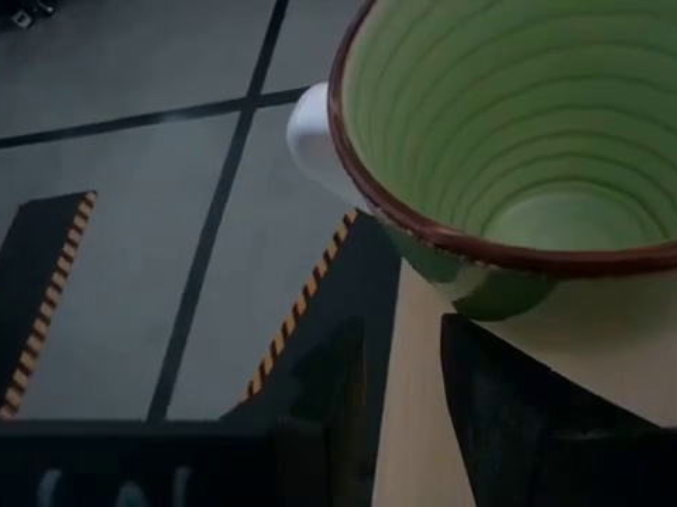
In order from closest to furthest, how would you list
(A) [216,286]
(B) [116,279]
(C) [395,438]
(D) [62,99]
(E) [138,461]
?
(E) [138,461] → (C) [395,438] → (A) [216,286] → (B) [116,279] → (D) [62,99]

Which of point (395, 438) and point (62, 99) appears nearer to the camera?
point (395, 438)

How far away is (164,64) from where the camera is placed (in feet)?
7.43

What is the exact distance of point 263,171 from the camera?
5.500 ft

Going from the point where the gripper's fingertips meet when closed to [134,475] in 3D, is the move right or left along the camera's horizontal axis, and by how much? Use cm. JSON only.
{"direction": "left", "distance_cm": 3.3}

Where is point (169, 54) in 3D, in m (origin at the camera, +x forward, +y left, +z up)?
(2.280, 0.816, 0.971)

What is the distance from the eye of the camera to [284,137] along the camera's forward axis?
170.4cm

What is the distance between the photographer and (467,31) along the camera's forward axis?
0.11 meters

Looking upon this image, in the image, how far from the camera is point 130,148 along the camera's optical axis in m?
2.07

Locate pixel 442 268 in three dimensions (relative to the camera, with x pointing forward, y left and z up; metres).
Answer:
(0.073, -0.017, -0.002)

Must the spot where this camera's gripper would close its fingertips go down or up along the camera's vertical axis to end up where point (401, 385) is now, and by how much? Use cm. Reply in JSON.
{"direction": "down", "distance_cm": 2.6}

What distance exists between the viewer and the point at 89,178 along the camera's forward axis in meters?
2.11

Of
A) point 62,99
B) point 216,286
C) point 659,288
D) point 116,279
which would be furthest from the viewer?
point 62,99

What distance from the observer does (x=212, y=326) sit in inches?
57.90

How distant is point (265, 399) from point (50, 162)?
8.696ft

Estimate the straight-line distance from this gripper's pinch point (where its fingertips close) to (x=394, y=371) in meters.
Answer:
0.06

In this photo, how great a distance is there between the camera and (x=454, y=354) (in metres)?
0.09

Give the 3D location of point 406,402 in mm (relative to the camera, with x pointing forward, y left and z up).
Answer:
(157, -24, -52)

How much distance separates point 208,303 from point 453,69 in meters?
1.49

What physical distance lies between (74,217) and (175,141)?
1.798 ft

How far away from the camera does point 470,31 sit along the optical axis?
10.9cm

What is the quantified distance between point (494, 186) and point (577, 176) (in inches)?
0.98

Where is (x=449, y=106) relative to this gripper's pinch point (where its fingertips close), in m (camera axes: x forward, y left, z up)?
(0.007, -0.011, 0.058)

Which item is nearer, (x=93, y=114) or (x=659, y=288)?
(x=659, y=288)

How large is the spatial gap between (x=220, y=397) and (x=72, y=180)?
139.3 cm

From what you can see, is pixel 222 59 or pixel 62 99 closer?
pixel 222 59

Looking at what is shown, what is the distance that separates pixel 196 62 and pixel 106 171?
0.64 meters
